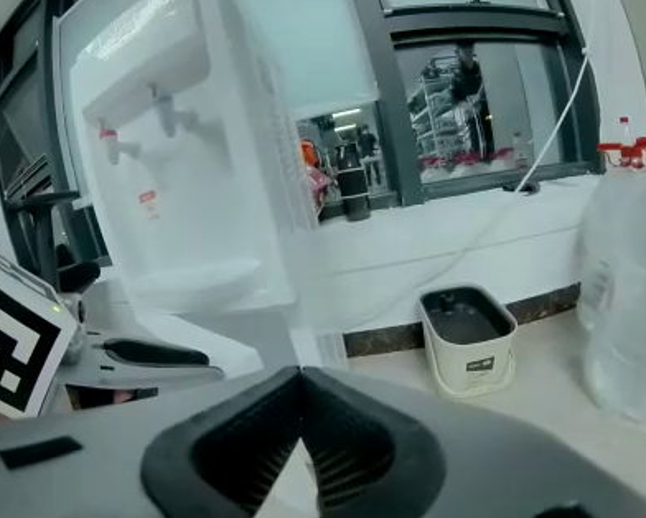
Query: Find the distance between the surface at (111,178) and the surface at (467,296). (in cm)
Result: Somewhere around 80.0 centimetres.
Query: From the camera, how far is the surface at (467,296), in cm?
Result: 60.7 centimetres.
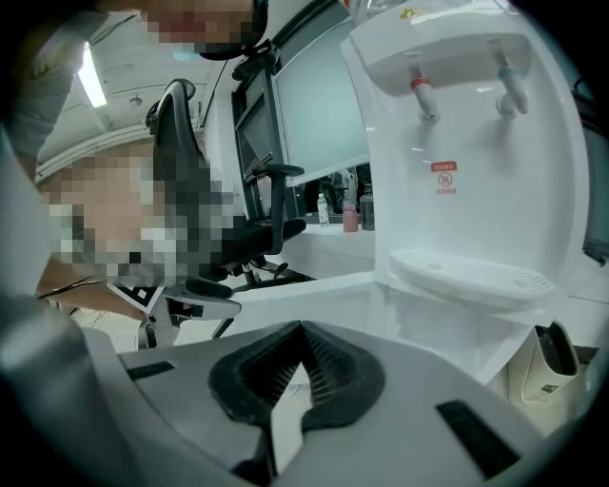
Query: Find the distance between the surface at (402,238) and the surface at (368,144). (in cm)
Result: Somewhere around 14.5 centimetres.
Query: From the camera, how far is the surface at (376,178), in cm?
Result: 17.8 centimetres.
